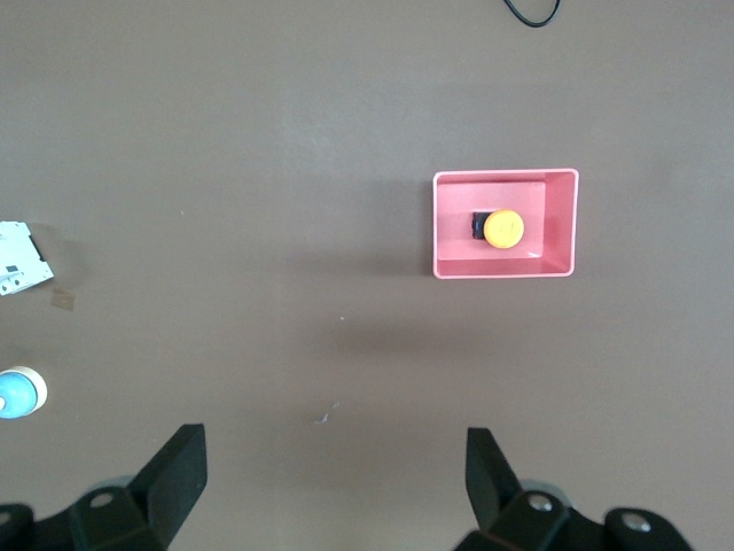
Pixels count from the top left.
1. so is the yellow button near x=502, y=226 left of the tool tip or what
No
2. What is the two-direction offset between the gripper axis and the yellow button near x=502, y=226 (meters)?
You'd move 0.145 meters to the right and 0.077 meters up.
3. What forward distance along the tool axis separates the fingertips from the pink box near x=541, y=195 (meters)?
0.355 meters.
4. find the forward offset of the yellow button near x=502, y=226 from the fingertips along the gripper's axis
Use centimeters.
28.3 centimeters from the fingertips.
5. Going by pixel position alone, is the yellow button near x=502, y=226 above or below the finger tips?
In the image, the yellow button near x=502, y=226 is above the finger tips.
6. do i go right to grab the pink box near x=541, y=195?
Yes
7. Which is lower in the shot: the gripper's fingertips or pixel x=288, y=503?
In the shot, pixel x=288, y=503 appears lower than the gripper's fingertips.
